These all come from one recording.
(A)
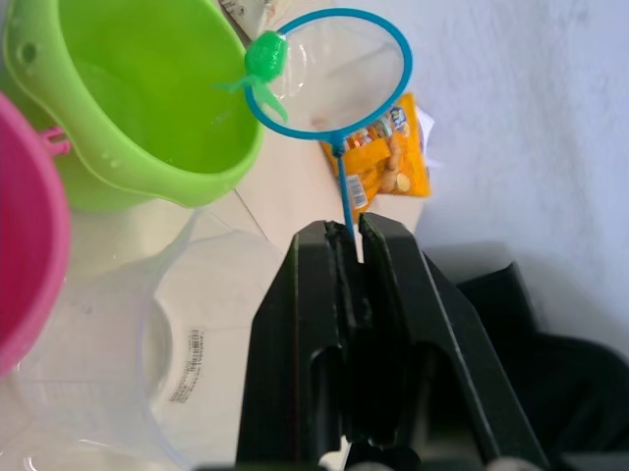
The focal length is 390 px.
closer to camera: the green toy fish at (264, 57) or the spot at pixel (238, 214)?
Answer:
green toy fish at (264, 57)
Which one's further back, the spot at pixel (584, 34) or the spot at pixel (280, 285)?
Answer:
spot at pixel (584, 34)
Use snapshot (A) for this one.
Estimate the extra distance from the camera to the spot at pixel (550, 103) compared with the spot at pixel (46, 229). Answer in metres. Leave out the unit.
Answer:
0.464
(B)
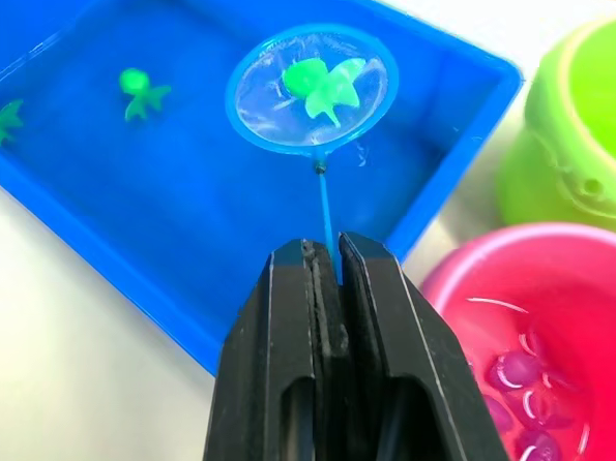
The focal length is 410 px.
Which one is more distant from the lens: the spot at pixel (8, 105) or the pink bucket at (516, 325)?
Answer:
spot at pixel (8, 105)
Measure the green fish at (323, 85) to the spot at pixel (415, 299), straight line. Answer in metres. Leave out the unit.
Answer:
0.135
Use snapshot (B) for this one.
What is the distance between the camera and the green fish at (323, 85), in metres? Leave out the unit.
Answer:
0.177
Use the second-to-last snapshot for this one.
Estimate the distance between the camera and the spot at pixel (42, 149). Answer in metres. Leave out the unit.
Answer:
0.120
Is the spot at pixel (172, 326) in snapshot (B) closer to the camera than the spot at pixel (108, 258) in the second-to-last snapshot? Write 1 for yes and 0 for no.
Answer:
1
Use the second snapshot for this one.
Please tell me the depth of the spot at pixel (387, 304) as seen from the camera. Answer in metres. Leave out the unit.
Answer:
0.064
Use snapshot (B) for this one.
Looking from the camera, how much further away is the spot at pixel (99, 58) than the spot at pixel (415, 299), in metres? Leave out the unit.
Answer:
0.220
